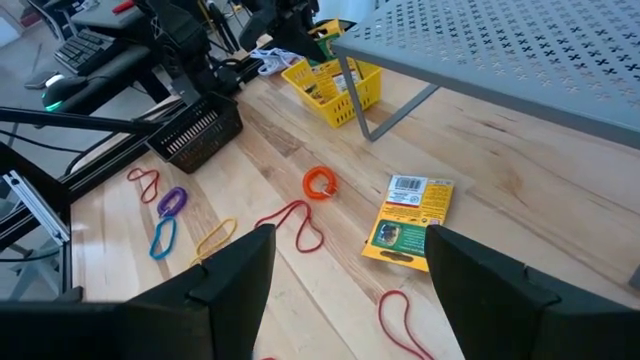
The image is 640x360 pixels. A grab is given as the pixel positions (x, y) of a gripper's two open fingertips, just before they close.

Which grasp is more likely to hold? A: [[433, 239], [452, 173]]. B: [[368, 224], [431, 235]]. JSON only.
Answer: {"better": "B", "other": "blocked"}

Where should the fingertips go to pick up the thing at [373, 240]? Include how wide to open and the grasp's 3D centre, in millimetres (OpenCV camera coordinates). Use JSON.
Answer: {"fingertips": [[370, 218], [432, 237]], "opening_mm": 72, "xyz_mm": [86, 50, 355]}

